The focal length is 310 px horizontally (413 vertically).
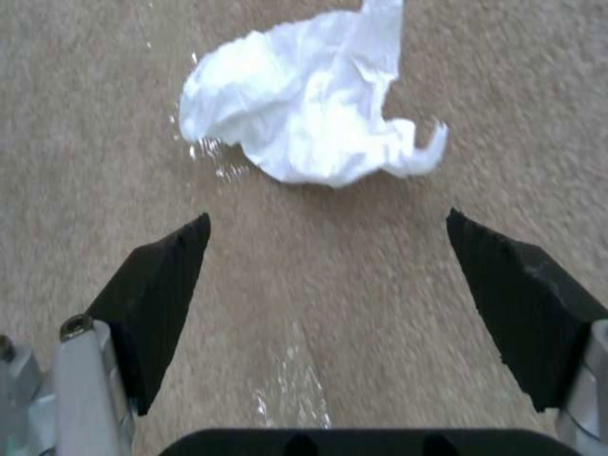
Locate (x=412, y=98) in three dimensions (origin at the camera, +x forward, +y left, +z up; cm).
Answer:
(16.3, -5.7, 5.1)

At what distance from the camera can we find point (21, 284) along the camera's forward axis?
23.8cm

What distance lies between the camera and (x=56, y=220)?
232 mm

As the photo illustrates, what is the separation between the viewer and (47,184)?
0.778ft

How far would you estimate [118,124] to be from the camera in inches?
8.69

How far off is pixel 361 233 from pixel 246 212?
2.73 inches

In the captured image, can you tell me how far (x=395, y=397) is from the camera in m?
0.15

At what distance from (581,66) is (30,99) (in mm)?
367

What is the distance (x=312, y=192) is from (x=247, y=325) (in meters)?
0.07

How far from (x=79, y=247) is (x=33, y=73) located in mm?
122

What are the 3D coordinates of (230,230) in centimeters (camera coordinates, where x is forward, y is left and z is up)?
(18.9, 4.6, -0.1)

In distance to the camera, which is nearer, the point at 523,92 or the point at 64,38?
the point at 523,92

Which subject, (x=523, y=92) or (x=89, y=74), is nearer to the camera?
(x=523, y=92)

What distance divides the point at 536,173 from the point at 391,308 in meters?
0.08

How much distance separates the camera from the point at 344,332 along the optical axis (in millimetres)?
164

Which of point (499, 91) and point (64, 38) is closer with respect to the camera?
point (499, 91)

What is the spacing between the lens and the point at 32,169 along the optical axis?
243 millimetres

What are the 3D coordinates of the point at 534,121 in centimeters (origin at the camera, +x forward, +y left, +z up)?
(14.5, -10.9, 3.8)

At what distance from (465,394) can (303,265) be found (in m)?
0.09

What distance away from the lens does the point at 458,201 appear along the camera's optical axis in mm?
153

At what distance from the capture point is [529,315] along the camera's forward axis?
0.267ft
